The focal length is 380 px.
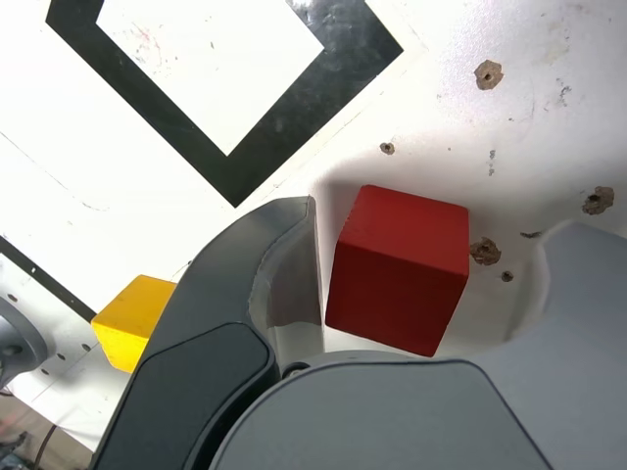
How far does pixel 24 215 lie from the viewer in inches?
9.31

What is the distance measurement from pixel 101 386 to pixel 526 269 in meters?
0.36

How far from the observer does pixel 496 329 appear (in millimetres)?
167

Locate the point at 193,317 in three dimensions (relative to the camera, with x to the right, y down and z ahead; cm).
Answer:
(-2.4, 1.7, 7.8)

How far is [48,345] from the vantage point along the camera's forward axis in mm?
337

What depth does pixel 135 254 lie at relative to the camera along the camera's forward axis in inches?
8.71

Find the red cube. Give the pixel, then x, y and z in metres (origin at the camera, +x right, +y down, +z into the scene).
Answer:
[399,266], at (0.027, 0.009, 0.115)

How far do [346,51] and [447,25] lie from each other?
31 mm

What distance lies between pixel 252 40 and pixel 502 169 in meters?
0.10

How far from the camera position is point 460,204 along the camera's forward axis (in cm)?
14.0

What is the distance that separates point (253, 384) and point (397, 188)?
10.1 centimetres

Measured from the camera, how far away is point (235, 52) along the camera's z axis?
13.6 centimetres

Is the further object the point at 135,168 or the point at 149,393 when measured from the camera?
the point at 135,168

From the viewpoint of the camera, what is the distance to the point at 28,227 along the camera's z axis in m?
0.24

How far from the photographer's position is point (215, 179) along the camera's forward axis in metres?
0.17

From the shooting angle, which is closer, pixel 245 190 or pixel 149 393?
pixel 149 393

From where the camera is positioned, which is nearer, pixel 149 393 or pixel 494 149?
pixel 149 393

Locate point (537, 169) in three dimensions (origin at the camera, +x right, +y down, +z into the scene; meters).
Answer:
(0.075, -0.022, 0.125)
